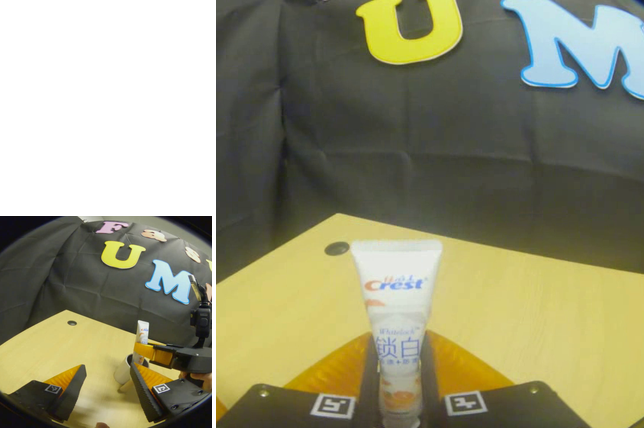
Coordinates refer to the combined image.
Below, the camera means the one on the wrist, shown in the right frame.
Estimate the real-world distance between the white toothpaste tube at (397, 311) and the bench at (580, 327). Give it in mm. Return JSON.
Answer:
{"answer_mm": 299}
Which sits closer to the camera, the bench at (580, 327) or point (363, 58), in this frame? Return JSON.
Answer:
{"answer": "bench at (580, 327)"}
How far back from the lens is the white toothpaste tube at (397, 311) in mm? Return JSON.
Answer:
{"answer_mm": 92}
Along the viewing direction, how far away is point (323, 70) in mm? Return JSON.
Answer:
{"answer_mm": 593}
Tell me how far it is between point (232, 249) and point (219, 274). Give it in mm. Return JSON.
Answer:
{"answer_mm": 136}
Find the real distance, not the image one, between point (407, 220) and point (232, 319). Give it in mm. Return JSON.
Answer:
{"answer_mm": 483}
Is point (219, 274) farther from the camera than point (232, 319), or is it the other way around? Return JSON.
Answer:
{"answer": "point (219, 274)"}
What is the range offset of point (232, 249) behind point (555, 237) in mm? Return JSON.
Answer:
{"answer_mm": 191}
